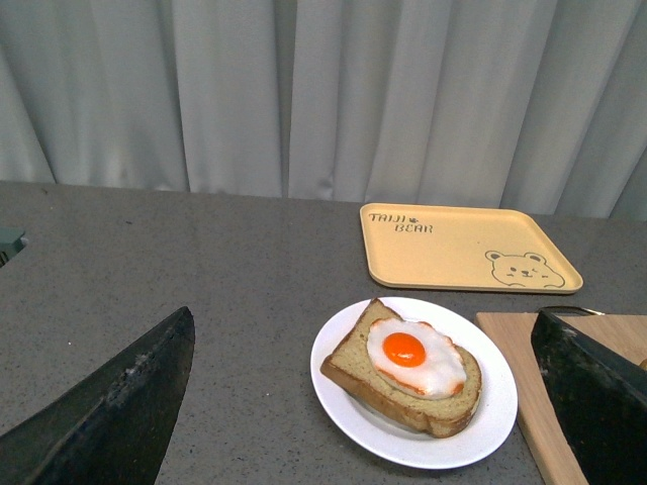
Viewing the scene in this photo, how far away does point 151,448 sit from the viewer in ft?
0.26

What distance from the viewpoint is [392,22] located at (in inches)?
23.11

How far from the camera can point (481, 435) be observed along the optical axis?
34.3 centimetres

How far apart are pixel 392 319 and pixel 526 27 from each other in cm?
48.0

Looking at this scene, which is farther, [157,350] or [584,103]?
[584,103]

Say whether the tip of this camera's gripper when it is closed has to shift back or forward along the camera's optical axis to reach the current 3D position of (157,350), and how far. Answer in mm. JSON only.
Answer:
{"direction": "back", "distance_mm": 22}

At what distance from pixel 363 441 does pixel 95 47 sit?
2.224 feet

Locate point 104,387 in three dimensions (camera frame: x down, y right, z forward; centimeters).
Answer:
(2.4, -3.8, 6.9)

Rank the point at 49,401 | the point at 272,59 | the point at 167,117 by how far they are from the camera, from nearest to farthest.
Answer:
1. the point at 49,401
2. the point at 272,59
3. the point at 167,117

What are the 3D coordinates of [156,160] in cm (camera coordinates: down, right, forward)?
(-16.1, -30.3, 73.1)

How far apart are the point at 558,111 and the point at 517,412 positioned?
0.52 meters

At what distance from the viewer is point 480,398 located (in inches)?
14.78

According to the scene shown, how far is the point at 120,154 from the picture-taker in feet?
2.38

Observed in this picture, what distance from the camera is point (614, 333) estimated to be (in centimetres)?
48.3

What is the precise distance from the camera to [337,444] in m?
0.35

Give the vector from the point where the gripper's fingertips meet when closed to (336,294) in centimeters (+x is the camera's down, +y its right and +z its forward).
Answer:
(3.9, 0.8, 43.0)

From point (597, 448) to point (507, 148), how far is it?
0.70 meters

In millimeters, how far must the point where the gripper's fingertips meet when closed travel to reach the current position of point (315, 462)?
288

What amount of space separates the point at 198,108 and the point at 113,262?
0.28m

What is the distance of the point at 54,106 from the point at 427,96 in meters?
0.63

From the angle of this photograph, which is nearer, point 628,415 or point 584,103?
point 628,415

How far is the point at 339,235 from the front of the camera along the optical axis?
657mm

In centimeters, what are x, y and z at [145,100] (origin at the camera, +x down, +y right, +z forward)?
(-24.4, -29.4, 66.2)

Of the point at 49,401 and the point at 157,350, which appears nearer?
the point at 157,350

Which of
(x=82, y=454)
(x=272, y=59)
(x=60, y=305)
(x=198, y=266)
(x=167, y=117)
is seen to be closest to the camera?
(x=82, y=454)

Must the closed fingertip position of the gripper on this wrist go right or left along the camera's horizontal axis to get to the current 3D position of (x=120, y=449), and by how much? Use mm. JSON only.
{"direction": "left", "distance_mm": 44}

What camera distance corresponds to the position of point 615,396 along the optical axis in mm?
74
